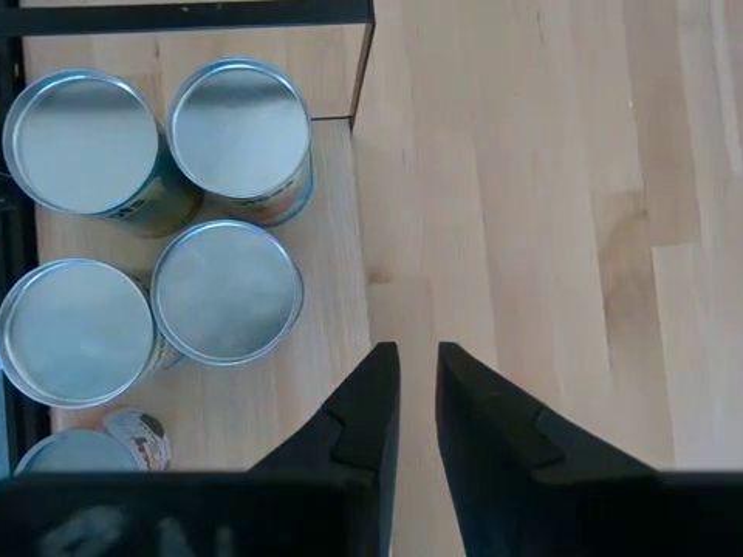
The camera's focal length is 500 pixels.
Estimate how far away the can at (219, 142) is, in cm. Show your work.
Actual span ~ 6.6 cm
Edges: (171, 142), (310, 142)
Span in the image = 310 - 171 = 139 px
Distance from the camera = focal length * actual span / span in the image = 500 * 6.6 / 139 = 23.7 cm
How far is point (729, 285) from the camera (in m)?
0.42
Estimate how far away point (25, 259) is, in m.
0.35
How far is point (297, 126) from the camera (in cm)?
24.4
